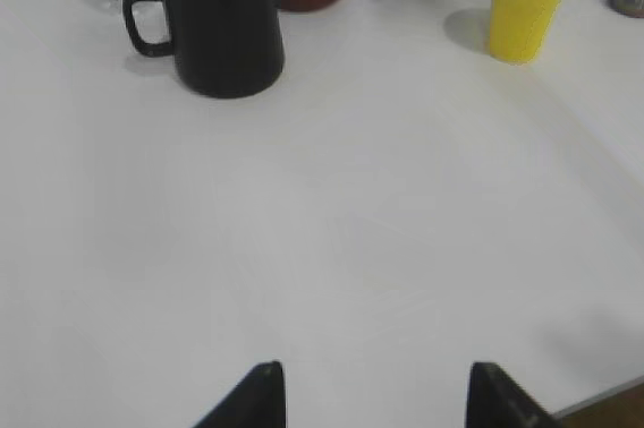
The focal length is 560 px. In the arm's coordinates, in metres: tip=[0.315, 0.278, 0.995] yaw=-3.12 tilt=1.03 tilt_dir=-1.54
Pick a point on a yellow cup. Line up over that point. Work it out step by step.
Yellow cup: pixel (522, 30)
Where the gripper would land: below the image
Gap right in the image ~ 0.124 m
Gap up in the image ~ 0.378 m
Image right, in the arm's axes = (cos(yaw), sin(yaw)) = (cos(-3.12), sin(-3.12)) = (-1.000, -0.022)
Image up, in the arm's axes = (-sin(yaw), cos(yaw)) = (0.022, -1.000)
Move = gap right * image right + gap up * image up = 0.124 * (-1.000, -0.022) + 0.378 * (0.022, -1.000) = (-0.116, -0.381) m
New position = tip + move = (0.315, 0.278) + (-0.116, -0.381) = (0.199, -0.103) m
Length of the move = sqrt((-0.116)**2 + (-0.381)**2) = 0.398 m
Lined up to begin with (within 0.02 m)? 0.398 >= 0.02, so no
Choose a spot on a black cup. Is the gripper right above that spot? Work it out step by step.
Black cup: pixel (228, 46)
Where the gripper would land: below the image
Gap right in the image ~ -0.108 m
Gap up in the image ~ 0.332 m
Image right, in the arm's axes = (cos(yaw), sin(yaw)) = (cos(-3.12), sin(-3.12)) = (-1.000, -0.022)
Image up, in the arm's axes = (-sin(yaw), cos(yaw)) = (0.022, -1.000)
Move = gap right * image right + gap up * image up = -0.108 * (-1.000, -0.022) + 0.332 * (0.022, -1.000) = (0.115, -0.330) m
New position = tip + move = (0.315, 0.278) + (0.115, -0.330) = (0.430, -0.052) m
Length of the move = sqrt(0.115**2 + (-0.330)**2) = 0.349 m
Lined up (within 0.02 m)? 0.349 >= 0.02, so no
